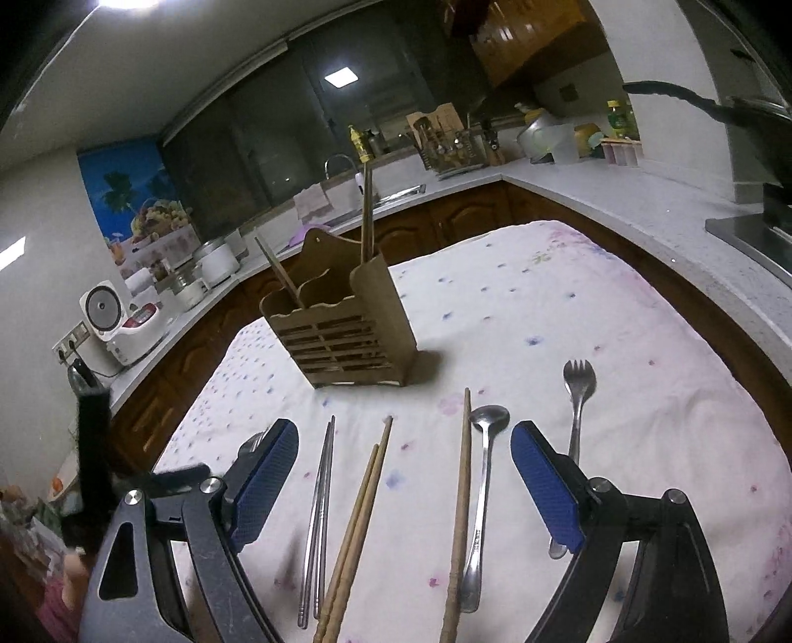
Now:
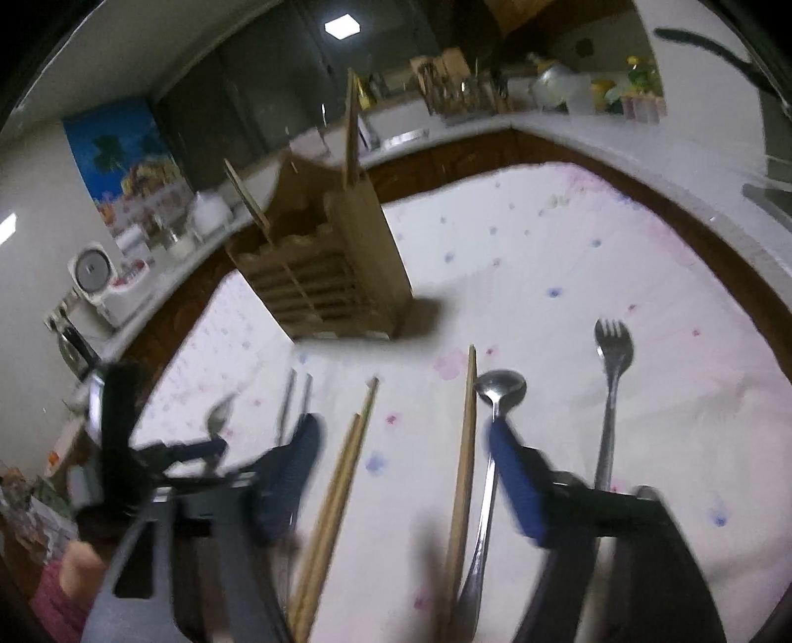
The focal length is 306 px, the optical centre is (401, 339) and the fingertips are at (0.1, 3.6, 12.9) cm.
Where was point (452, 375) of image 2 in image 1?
[452, 412]
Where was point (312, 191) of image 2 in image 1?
[334, 262]
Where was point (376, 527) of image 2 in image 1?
[396, 529]
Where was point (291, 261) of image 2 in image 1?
[319, 322]
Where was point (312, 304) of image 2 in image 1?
[334, 358]
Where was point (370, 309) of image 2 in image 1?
[383, 361]
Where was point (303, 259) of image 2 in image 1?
[329, 321]
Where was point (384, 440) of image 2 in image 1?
[399, 463]
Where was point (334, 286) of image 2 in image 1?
[354, 343]
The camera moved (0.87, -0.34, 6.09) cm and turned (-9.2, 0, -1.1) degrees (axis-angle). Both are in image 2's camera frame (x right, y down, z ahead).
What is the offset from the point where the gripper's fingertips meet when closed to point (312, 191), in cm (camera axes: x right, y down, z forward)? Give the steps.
In image 1: (334, 262)
Lens distortion: too large to triangulate
Estimated depth ≈ 25.7 cm
Right of the camera ≈ -8.5 cm
Down from the camera ≈ -14.1 cm
Offset = (right, down, depth) - fingertips = (-8.5, -14.1, 25.7) - (0.1, 3.6, 12.9) = (-8.6, -17.7, 12.8) cm
Between the fingers? no
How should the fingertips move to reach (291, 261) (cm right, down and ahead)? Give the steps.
In image 1: (319, 322)
Lens distortion: too large to triangulate
Estimated depth ≈ 24.5 cm
Right of the camera ≈ -9.5 cm
Down from the camera ≈ -6.8 cm
Offset = (right, down, depth) - fingertips = (-9.5, -6.8, 24.5) - (0.1, 3.6, 12.9) = (-9.6, -10.4, 11.6) cm
Between the fingers? no
